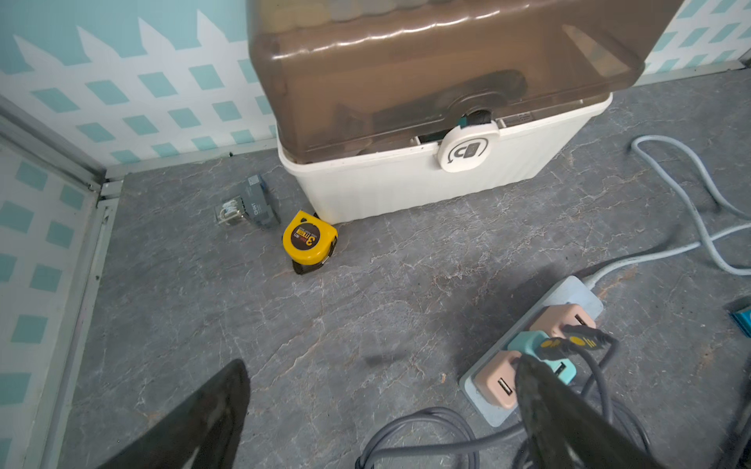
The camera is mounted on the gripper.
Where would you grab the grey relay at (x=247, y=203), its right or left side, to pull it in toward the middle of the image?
right
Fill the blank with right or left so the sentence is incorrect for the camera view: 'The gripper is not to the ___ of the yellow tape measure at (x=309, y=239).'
right
